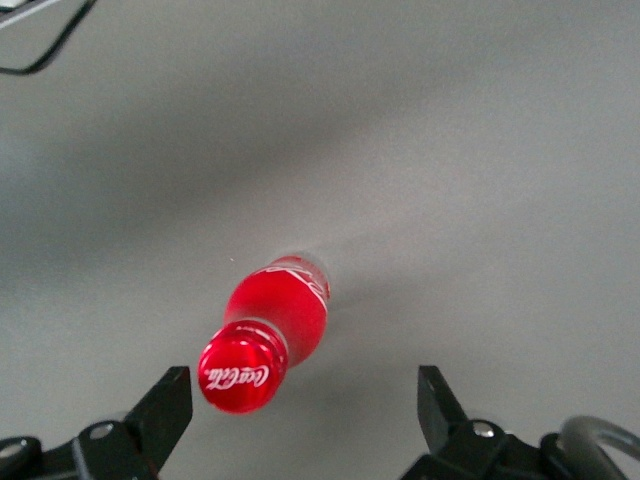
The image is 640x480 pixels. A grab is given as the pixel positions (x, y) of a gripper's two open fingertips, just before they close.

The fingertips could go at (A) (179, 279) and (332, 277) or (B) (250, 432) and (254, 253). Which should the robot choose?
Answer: B

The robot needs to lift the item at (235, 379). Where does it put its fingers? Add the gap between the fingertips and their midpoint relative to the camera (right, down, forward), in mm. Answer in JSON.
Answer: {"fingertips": [[204, 308], [310, 379]], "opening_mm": 50, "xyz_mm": [-26, 41, 150]}

